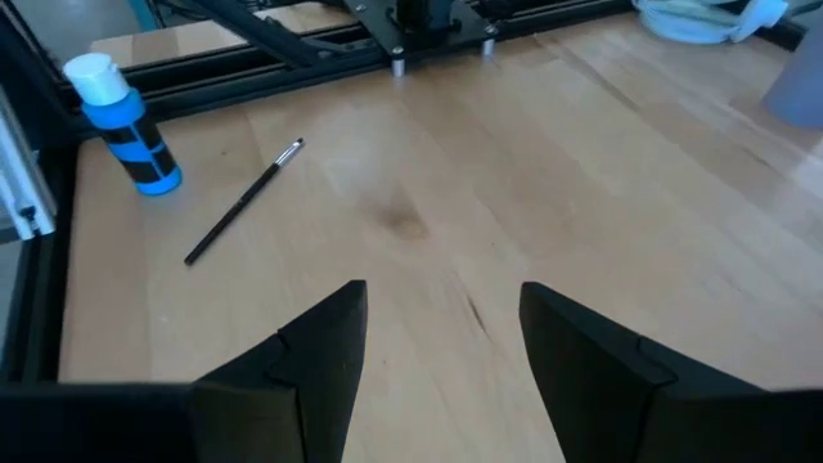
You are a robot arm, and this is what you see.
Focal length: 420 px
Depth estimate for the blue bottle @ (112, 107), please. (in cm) Approx. 26.4cm.
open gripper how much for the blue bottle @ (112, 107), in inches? Approx. 1.3in.
